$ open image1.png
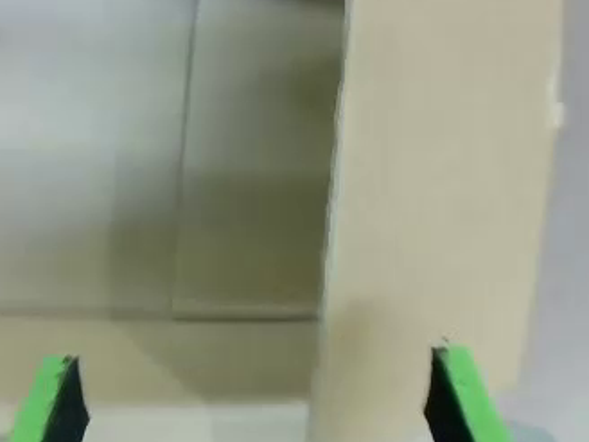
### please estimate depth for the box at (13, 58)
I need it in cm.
26.1

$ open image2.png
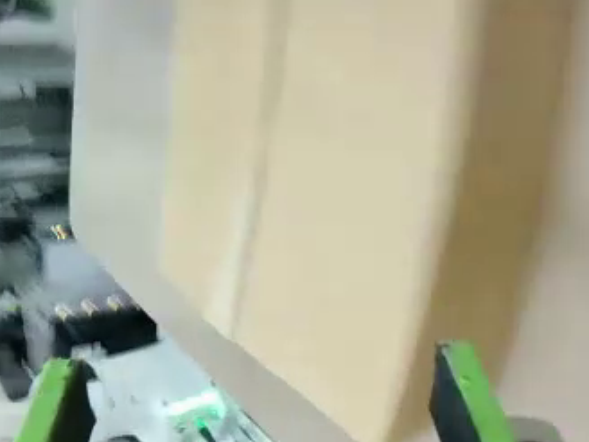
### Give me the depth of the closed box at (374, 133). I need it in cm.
30.8

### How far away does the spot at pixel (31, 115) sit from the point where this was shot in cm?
217.3

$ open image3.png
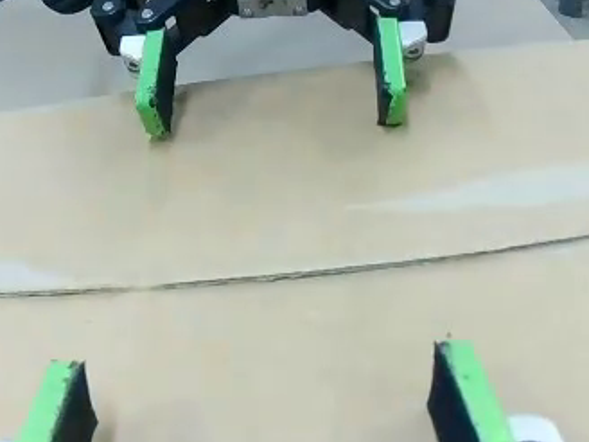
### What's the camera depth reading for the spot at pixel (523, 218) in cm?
19.8

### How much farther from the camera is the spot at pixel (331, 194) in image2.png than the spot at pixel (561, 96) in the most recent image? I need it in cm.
9.0

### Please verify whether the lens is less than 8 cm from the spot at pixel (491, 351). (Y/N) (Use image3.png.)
N.

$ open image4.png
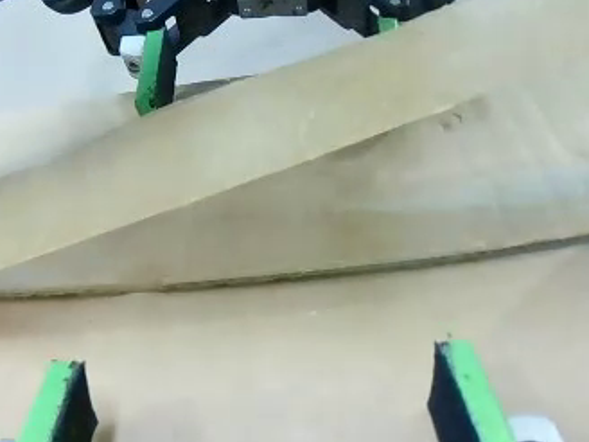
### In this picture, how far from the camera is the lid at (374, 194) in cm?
21.6

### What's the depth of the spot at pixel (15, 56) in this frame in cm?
57.3

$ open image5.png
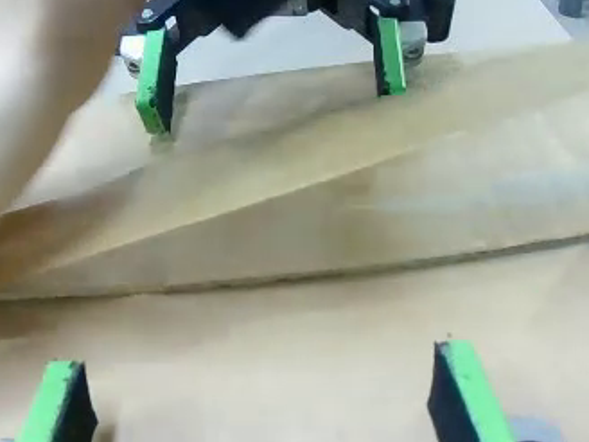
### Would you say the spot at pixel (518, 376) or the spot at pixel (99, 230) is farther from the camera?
spot at pixel (99, 230)

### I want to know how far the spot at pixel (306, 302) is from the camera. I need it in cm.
18.4

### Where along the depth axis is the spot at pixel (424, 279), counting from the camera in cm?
18.6

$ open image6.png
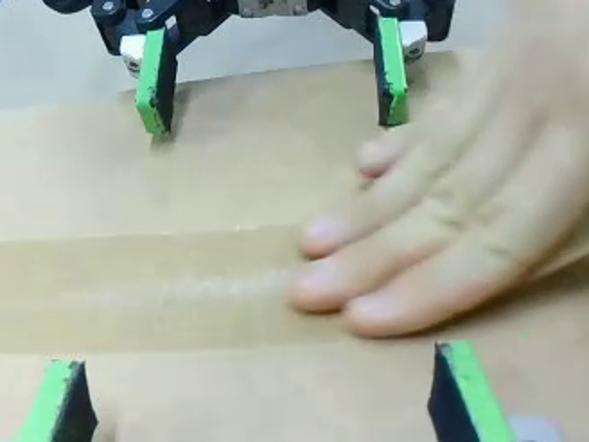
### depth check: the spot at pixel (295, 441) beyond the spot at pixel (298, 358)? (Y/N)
N.

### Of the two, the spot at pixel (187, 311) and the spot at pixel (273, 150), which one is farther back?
spot at pixel (273, 150)

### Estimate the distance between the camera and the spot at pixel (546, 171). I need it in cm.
15.6

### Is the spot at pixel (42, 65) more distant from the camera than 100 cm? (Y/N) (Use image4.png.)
N.

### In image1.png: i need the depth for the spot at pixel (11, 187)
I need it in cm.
27.1

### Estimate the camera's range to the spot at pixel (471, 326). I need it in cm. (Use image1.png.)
22.0

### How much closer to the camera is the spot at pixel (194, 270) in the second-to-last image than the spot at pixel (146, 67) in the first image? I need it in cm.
8.7

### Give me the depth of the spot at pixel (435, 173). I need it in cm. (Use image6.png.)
18.4

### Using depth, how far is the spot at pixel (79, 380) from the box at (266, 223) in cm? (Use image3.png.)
9.3

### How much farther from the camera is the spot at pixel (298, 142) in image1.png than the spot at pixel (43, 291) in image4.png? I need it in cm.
11.7

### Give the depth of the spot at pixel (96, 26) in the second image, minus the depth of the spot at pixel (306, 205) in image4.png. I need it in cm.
56.7

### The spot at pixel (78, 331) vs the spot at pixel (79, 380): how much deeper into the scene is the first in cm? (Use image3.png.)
4.9

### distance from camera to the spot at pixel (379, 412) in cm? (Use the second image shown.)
31.7

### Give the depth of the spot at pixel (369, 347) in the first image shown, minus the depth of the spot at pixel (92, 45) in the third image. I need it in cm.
-38.1

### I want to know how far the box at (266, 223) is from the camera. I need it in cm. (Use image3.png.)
20.9

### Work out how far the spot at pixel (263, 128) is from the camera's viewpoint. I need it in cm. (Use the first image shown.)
30.6

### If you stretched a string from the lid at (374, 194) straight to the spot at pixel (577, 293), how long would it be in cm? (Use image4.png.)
7.5

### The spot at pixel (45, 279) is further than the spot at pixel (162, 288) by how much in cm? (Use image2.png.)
161.0

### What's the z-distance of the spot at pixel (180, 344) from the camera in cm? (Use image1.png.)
27.8

